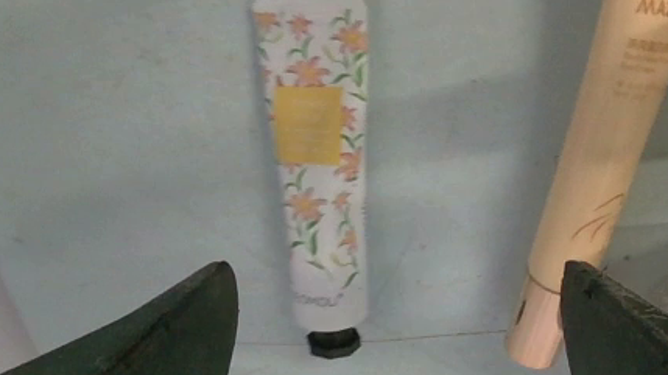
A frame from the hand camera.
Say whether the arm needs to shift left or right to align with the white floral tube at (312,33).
left
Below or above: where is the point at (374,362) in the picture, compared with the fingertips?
below
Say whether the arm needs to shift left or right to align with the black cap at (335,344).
left
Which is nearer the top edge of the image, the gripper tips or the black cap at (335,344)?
the gripper tips
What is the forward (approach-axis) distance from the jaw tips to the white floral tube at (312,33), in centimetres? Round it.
8 cm
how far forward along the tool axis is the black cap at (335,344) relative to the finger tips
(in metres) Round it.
0.02 m
